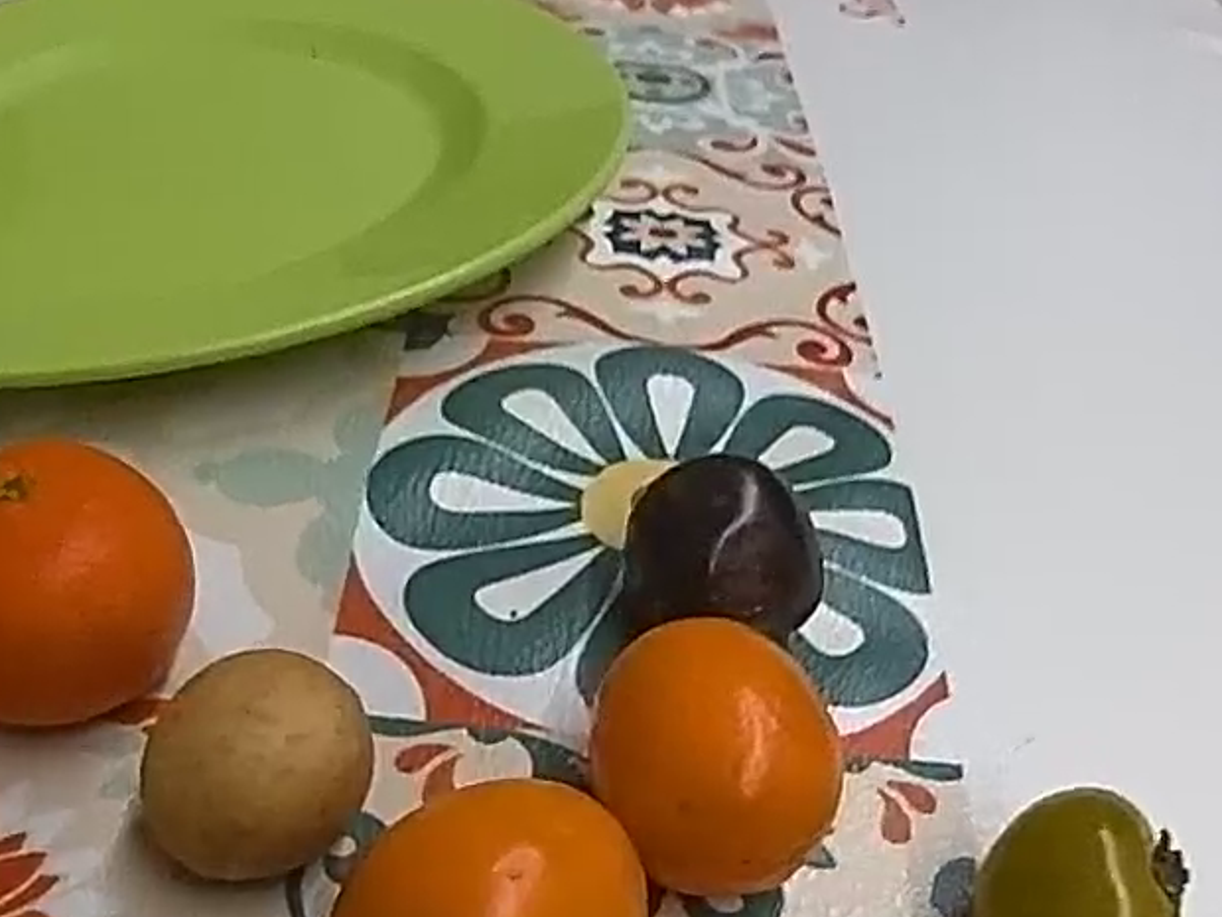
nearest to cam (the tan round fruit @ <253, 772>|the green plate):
tan round fruit
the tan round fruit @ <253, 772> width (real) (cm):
3
